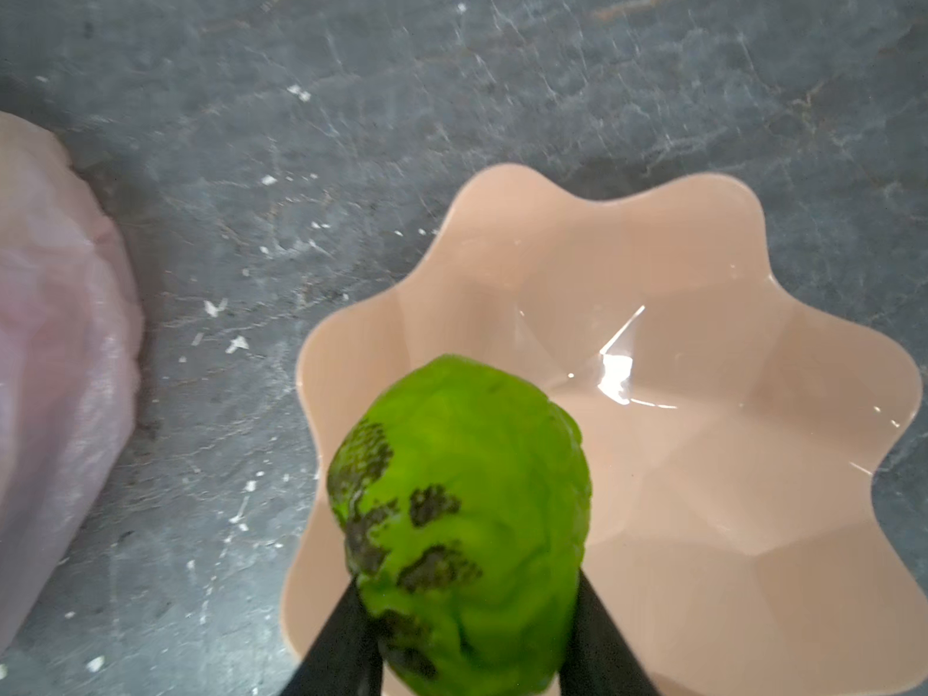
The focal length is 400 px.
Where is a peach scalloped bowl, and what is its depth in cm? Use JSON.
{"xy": [728, 343], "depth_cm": 18.8}
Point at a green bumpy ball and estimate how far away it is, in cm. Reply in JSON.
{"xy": [460, 509], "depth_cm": 6.7}
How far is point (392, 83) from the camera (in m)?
0.237
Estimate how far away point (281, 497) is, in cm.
21.5
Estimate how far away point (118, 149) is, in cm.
23.2
